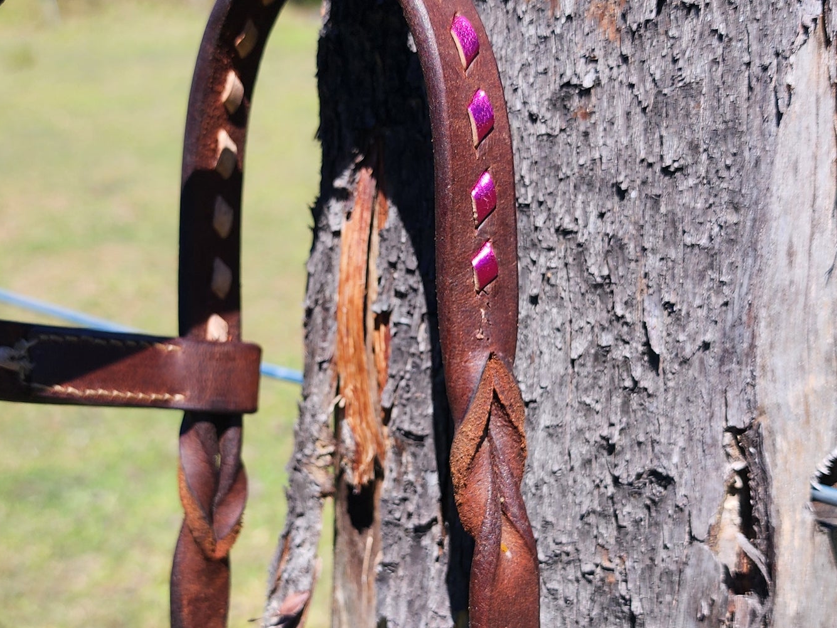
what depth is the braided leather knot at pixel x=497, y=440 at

304 mm

